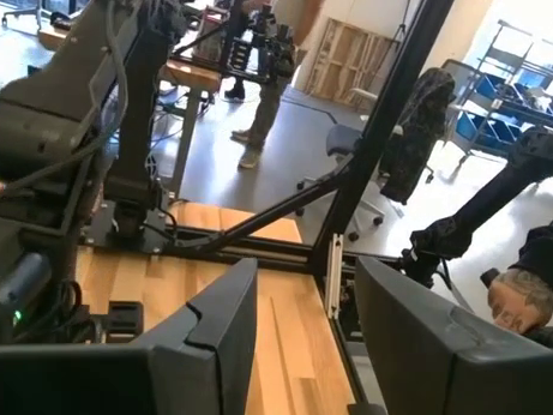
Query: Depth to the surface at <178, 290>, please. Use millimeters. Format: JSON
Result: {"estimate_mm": 639}
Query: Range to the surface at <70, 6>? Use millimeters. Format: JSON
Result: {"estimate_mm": 3627}
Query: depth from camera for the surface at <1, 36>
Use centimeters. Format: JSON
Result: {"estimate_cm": 375.6}
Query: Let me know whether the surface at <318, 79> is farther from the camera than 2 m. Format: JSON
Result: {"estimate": true}
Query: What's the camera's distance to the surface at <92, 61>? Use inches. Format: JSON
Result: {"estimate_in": 12.1}
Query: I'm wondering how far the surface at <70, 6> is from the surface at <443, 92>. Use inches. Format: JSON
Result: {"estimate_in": 136.4}
